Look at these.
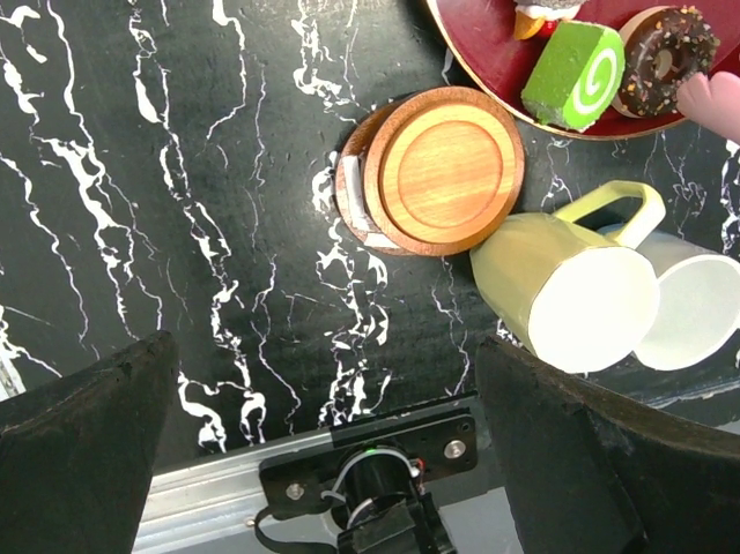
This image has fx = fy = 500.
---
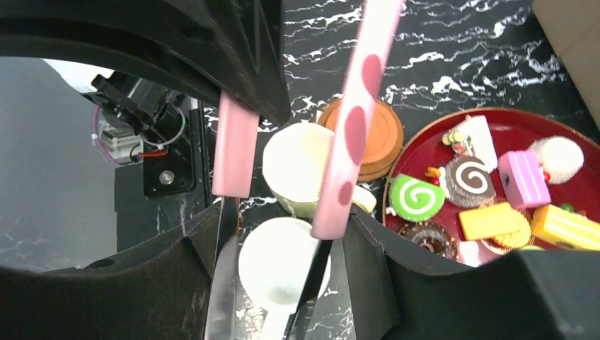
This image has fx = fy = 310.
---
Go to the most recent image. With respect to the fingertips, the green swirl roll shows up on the right side of the frame.
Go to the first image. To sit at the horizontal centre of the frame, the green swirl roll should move left.
